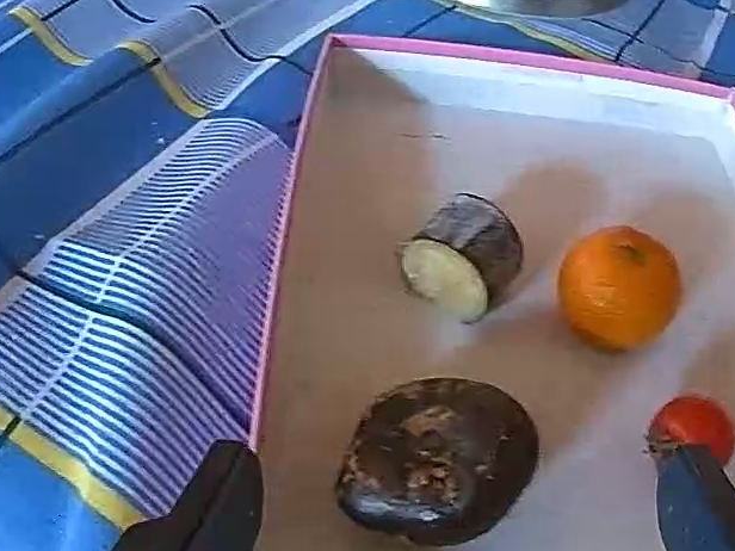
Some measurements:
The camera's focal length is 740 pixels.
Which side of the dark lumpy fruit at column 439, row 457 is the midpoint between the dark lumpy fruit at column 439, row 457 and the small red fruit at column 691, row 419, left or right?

right

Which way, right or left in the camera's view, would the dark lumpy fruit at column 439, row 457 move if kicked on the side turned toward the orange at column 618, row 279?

left

